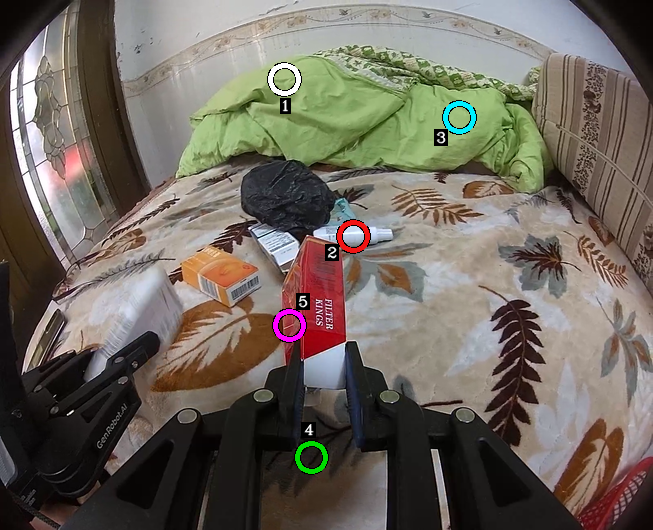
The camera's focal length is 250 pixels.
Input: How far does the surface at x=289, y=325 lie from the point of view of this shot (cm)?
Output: The surface at x=289, y=325 sits about 13.7 cm away.
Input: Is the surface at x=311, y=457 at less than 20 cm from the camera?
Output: yes
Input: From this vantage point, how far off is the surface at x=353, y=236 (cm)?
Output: Its depth is about 28.8 cm.
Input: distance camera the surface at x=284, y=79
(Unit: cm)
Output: It's roughly 45.9 cm from the lens.
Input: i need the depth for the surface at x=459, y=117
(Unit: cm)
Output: That's 43.7 cm.
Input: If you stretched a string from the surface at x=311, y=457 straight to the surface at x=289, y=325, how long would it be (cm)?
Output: It comes to 8.8 cm.
